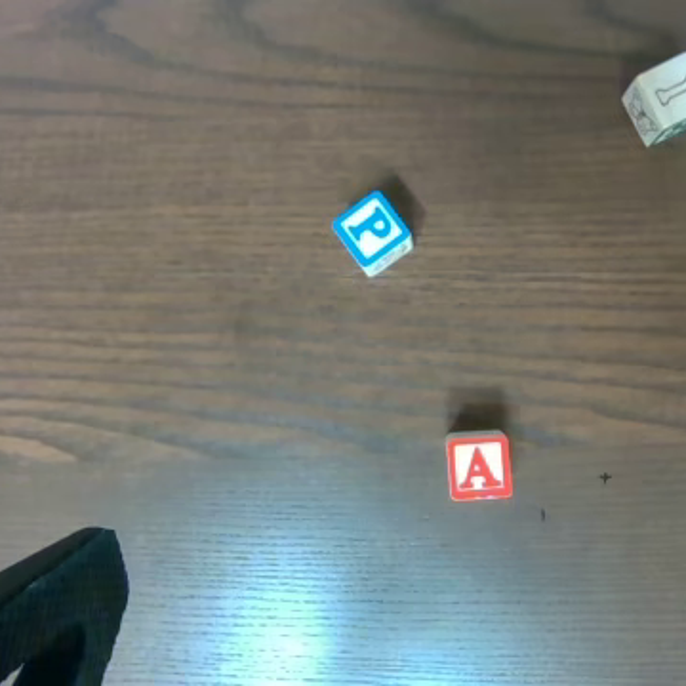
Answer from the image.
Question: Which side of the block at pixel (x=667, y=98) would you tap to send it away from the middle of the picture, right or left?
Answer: Left

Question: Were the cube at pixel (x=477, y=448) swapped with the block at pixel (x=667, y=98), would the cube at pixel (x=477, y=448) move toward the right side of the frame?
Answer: Yes

